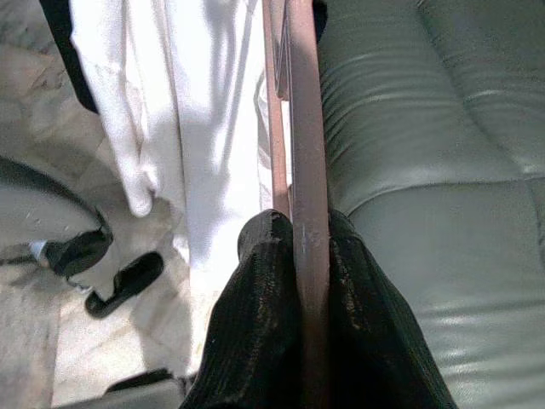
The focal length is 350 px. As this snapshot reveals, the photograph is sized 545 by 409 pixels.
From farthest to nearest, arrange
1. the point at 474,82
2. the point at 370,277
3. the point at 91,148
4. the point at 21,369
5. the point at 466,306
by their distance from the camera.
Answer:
1. the point at 91,148
2. the point at 21,369
3. the point at 474,82
4. the point at 466,306
5. the point at 370,277

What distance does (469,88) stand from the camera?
54.8cm

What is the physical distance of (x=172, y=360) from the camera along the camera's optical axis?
684 mm

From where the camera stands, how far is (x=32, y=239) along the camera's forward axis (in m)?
0.38

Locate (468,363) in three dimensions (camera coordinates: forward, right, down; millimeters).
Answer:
(370, 210, 177)

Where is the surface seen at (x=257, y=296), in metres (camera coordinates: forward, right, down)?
(0.061, -0.003, 0.017)

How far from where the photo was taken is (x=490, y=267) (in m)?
0.41

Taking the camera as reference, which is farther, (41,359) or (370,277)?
(41,359)

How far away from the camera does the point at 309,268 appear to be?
6.6cm

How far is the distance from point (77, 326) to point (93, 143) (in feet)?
1.50

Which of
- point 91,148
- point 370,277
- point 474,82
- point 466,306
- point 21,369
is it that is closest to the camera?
point 370,277

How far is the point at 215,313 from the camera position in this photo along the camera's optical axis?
0.206ft

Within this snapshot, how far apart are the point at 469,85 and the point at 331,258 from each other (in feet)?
1.97

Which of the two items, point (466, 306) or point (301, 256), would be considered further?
point (466, 306)

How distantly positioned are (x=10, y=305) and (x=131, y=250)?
0.896ft

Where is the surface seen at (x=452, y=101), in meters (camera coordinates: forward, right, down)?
(0.524, 0.273, -0.150)

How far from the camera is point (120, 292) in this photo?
688 mm

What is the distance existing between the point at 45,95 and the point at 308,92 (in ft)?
3.68

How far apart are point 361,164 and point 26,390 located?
77.5cm

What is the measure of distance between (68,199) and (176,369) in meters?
0.45

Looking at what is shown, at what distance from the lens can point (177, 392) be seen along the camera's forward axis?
39.2 cm

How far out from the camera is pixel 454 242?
1.388 feet

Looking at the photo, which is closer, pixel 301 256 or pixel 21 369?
pixel 301 256
